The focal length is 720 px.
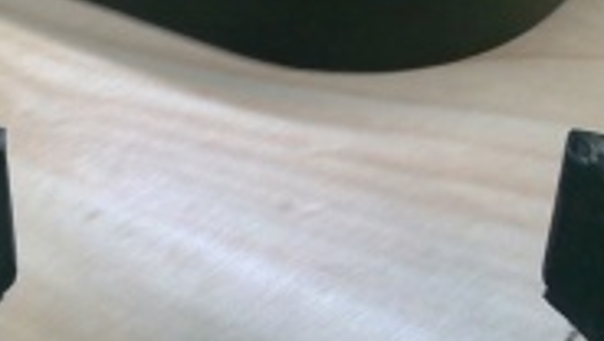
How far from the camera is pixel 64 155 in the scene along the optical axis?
0.15 meters

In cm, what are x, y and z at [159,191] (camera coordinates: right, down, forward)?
(-3.1, 0.5, 15.1)

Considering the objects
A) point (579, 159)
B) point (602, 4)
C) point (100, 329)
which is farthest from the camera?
point (602, 4)

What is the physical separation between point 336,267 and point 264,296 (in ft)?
0.05

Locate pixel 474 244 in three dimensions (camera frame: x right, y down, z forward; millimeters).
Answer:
(34, 15, 149)

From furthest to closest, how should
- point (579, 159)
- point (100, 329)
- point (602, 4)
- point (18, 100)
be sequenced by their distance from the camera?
point (602, 4) → point (18, 100) → point (100, 329) → point (579, 159)

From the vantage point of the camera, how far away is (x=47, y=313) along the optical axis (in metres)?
0.13

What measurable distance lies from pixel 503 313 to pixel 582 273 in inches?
2.06

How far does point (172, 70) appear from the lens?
169 mm

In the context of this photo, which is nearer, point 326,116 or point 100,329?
point 100,329

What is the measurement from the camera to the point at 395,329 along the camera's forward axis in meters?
0.14

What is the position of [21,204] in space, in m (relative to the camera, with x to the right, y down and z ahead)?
(-0.060, 0.007, 0.147)

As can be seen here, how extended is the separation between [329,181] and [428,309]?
0.03m

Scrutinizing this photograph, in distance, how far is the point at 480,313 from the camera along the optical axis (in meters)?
0.14

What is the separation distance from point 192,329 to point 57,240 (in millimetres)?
34

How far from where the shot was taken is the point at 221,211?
0.15 m

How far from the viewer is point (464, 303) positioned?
142 millimetres

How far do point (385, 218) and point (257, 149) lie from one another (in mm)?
31

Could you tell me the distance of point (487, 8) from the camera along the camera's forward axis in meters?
0.16

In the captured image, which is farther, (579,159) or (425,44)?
(425,44)

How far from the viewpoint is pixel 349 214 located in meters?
0.15

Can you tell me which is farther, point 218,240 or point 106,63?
point 106,63

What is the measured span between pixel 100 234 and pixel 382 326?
59 millimetres
